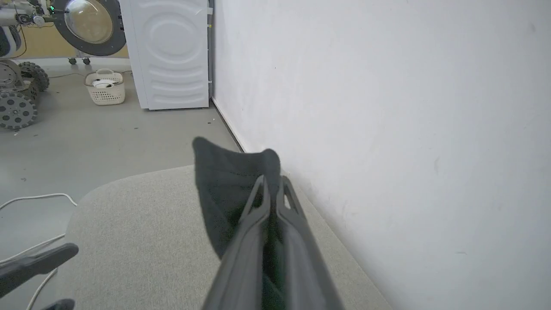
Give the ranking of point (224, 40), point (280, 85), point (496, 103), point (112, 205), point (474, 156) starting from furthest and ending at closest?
1. point (224, 40)
2. point (280, 85)
3. point (112, 205)
4. point (474, 156)
5. point (496, 103)

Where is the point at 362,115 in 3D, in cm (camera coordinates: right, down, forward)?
(19.2, -8.4, 45.8)

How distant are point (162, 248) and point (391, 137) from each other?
46.7 centimetres

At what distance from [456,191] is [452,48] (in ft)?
0.708

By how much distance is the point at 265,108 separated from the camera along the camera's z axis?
0.868 metres

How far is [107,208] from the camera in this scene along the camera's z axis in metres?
0.430

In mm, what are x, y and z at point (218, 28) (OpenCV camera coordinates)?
(-312, -717, 1198)

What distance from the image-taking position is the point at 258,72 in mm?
856

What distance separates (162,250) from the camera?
36.5 centimetres

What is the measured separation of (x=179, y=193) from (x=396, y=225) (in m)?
0.474

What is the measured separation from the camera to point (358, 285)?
14.71 inches

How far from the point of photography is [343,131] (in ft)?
1.700

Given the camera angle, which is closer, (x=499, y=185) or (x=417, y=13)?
(x=499, y=185)

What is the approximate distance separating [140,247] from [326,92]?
517 mm

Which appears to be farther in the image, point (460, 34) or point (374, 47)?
point (374, 47)

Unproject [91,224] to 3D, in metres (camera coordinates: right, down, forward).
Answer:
(-0.349, 0.135, 0.398)

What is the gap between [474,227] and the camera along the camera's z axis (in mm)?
314

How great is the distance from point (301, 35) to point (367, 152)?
14.20 inches

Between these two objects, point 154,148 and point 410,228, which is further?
point 154,148

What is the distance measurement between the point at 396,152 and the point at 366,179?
10.7 cm

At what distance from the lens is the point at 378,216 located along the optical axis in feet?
1.573

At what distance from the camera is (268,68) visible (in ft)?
2.545

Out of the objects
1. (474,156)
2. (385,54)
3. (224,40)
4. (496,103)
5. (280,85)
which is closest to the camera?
(496,103)
